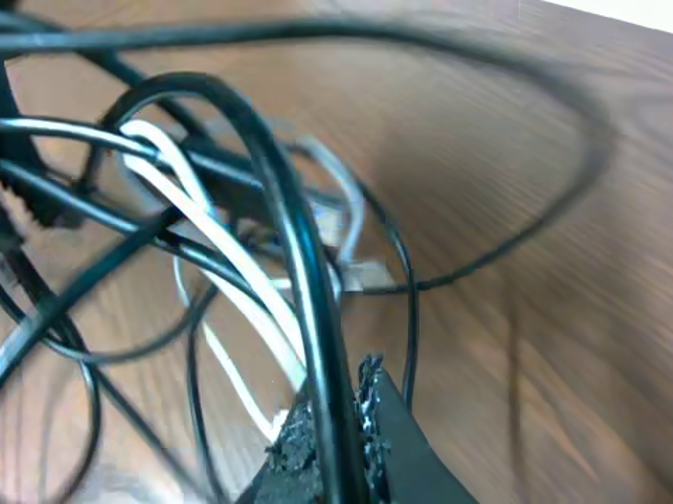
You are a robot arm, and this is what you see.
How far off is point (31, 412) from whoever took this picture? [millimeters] I'd estimate 318 millimeters.
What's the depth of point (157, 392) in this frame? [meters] I'd say 0.302 meters.
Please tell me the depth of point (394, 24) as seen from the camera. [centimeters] Looks like 53.4 centimeters.
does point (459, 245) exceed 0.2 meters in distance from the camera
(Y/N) Y.
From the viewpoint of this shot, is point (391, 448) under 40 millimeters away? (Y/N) N.
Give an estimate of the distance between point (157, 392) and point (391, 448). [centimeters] Straight line: 27.7 centimeters.
